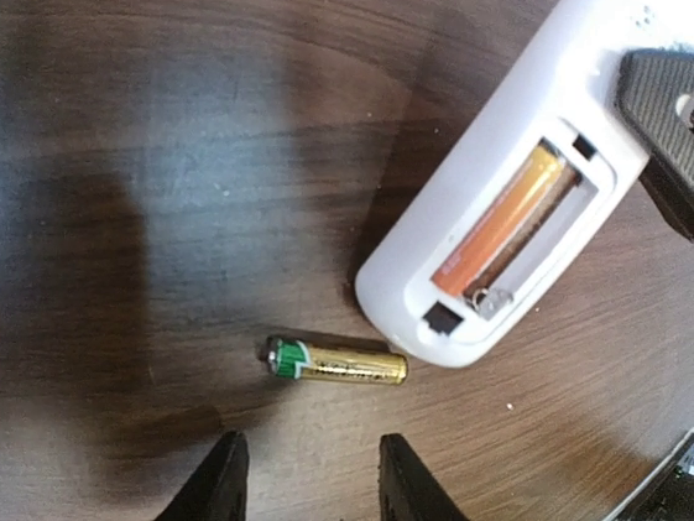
Which way and how far, horizontally and vertically, to line the fingers up with the orange battery @ column 538, row 173 in centimetres? Just the number. Use signs: + is right and up.
Answer: [+5.2, +6.4]
gripper pushed 5 cm where it points... still short of the orange battery @ column 538, row 173? Return a boolean.
Answer: false
